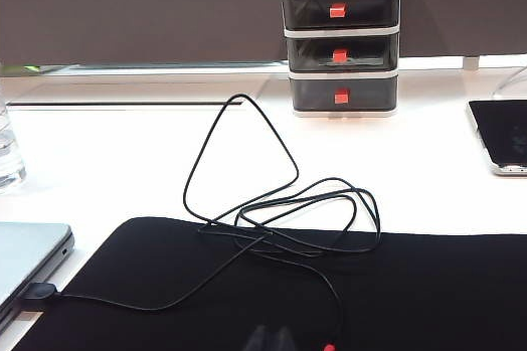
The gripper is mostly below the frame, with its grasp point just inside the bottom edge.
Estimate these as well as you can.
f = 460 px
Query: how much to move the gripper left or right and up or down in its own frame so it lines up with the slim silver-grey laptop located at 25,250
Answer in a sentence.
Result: To line the gripper up with the slim silver-grey laptop located at 25,250 in its own frame, it should move 20.9 centimetres left and 14.6 centimetres down.
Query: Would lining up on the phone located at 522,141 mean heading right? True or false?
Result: true
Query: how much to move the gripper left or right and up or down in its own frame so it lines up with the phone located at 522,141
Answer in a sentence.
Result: The alignment correction needed for the phone located at 522,141 in the gripper's own frame is 20.3 centimetres right and 13.0 centimetres down.
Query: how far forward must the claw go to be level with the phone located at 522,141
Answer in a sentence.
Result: The approach-axis offset between the TCP and the phone located at 522,141 is 34.0 centimetres.
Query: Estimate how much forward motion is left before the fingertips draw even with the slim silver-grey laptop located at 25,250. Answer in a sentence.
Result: Along the gripper's pointing direction, the slim silver-grey laptop located at 25,250 lies ahead of the fingertips by 19.0 centimetres.
